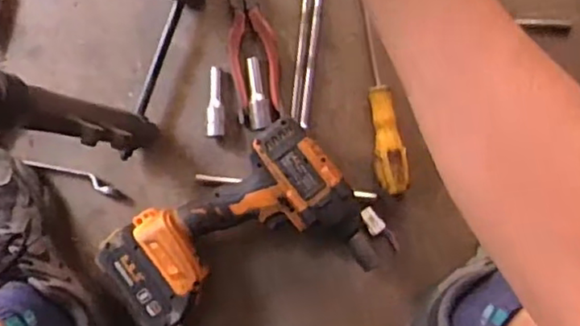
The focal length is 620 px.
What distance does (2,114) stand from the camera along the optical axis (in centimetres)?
44.4

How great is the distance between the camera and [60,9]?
69.5 cm

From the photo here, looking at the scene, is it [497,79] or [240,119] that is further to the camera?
[240,119]

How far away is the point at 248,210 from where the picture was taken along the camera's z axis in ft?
2.059

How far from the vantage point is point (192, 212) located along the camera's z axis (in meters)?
0.632

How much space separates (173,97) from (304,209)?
19.8 centimetres

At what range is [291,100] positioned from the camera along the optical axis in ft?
2.233

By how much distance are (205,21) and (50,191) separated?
9.82 inches

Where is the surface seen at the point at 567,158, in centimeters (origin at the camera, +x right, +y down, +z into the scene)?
(12.1, -0.2, 26.9)

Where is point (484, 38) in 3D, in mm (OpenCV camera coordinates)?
(90, -58, 283)

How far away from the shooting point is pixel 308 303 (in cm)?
70.5

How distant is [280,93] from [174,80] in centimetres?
11.9

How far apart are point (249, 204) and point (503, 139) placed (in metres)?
0.372

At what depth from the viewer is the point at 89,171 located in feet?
2.241

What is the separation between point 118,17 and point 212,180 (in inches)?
8.41

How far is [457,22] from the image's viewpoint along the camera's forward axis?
0.936ft

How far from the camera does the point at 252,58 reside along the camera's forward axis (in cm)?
67.2

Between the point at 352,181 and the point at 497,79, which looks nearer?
the point at 497,79

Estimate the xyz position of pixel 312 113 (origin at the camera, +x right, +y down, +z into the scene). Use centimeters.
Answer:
(2.6, -5.6, 70.6)

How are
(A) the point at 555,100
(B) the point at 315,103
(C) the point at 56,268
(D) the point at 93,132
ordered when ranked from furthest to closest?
(B) the point at 315,103, (C) the point at 56,268, (D) the point at 93,132, (A) the point at 555,100

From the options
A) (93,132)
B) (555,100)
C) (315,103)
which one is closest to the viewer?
(555,100)

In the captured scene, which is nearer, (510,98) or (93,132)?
(510,98)

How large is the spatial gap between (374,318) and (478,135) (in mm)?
431
